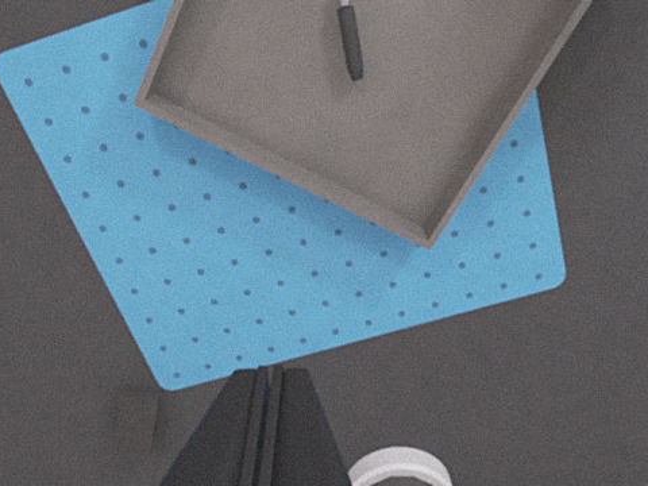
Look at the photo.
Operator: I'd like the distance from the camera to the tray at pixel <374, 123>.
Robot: Relative to the camera, the tray at pixel <374, 123> sits at a depth of 365 mm.
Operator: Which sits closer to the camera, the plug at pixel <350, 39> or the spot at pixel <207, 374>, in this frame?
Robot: Of the plug at pixel <350, 39> and the spot at pixel <207, 374>, the one in front from the camera's view is the plug at pixel <350, 39>.
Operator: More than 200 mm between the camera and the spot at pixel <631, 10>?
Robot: yes
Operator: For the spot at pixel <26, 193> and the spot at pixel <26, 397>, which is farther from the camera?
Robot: Measured from the camera, the farther of the spot at pixel <26, 193> and the spot at pixel <26, 397> is the spot at pixel <26, 397>.
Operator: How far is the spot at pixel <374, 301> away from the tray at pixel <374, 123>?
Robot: Straight-line distance, the spot at pixel <374, 301> to the tray at pixel <374, 123>: 128 mm.
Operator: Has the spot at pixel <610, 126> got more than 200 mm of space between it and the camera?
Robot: yes
